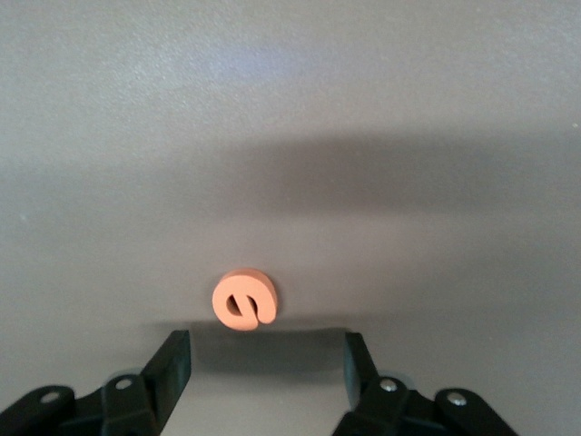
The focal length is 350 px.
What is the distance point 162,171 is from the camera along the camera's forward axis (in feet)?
0.458

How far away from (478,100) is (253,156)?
86mm

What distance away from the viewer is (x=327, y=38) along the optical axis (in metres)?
0.125

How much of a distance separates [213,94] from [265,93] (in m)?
0.019

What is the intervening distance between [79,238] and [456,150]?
0.158m

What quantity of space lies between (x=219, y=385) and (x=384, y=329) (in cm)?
8.2

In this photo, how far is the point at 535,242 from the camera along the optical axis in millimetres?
140

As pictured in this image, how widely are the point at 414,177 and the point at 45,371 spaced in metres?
0.192

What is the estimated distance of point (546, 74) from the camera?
4.89 inches

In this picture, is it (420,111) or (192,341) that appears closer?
(420,111)

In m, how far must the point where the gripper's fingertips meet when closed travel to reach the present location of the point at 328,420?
0.046

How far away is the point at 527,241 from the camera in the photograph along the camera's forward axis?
0.460 ft

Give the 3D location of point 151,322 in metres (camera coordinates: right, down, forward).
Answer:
(-0.064, 0.047, 0.158)

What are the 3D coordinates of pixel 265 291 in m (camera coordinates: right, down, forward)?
(-0.011, 0.029, 0.143)

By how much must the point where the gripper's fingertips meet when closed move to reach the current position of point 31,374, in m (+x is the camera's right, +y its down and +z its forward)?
(-0.116, 0.015, 0.005)

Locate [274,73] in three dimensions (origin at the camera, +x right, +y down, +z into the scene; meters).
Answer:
(-0.007, -0.054, 0.128)

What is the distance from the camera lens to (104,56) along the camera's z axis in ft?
0.425

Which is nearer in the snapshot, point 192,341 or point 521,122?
point 521,122

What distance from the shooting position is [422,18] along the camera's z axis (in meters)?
0.121

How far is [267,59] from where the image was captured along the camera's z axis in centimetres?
12.7

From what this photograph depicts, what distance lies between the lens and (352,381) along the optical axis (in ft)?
0.423

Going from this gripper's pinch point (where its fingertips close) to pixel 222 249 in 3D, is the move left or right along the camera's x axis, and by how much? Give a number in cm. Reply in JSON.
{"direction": "left", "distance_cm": 1.8}

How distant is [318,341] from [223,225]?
6.6 centimetres

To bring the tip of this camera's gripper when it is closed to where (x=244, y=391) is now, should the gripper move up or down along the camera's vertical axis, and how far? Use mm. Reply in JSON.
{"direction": "down", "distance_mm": 21}

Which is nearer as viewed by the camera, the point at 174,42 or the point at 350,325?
the point at 174,42
